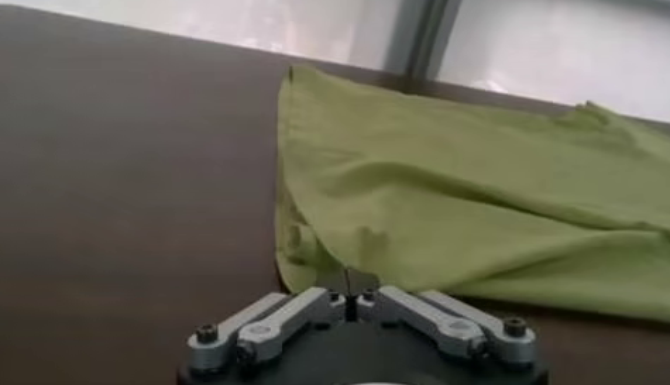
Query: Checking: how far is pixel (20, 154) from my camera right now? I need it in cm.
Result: The depth is 30.2 cm.
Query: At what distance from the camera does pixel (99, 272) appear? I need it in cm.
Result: Roughly 24.0 cm.
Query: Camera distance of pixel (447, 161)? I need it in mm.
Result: Roughly 408 mm from the viewpoint.
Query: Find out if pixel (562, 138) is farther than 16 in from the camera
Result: yes
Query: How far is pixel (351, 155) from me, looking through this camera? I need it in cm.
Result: The depth is 37.9 cm.
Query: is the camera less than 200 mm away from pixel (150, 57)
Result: no
